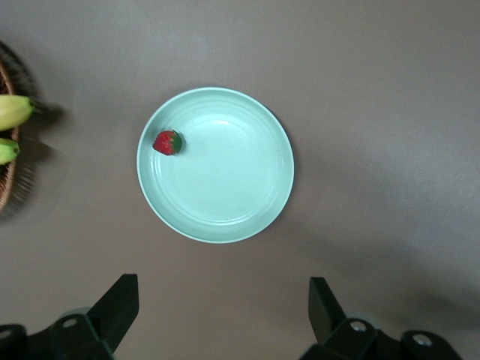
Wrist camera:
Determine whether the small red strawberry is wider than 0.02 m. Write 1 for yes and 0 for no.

1

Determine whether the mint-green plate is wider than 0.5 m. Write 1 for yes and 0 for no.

0

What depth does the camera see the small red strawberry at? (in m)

about 0.354 m

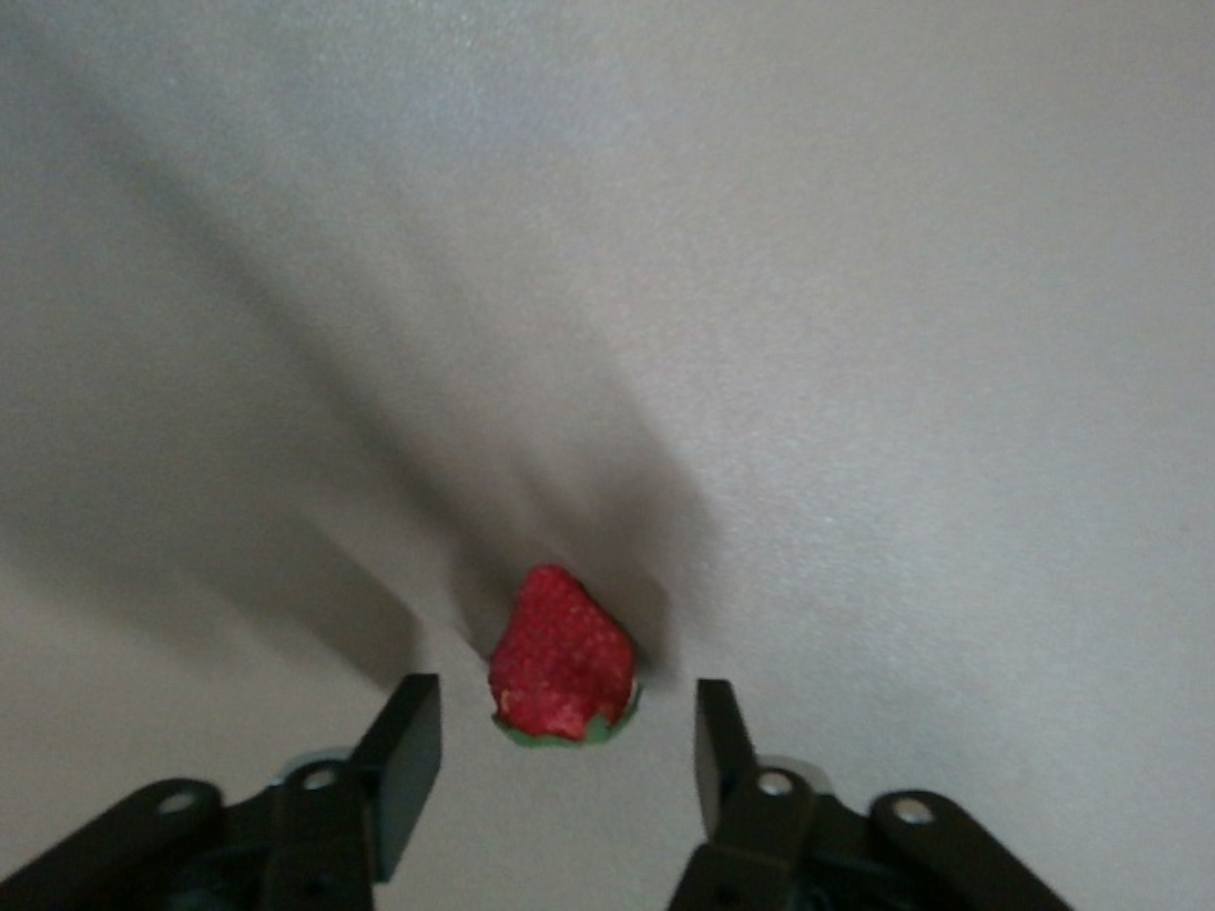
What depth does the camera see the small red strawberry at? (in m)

about 0.147 m

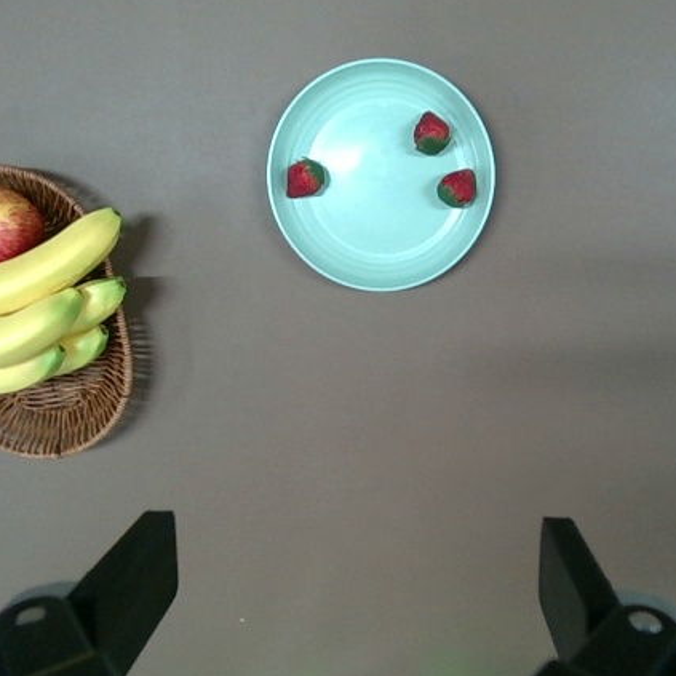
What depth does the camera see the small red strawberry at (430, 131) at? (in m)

about 0.521 m

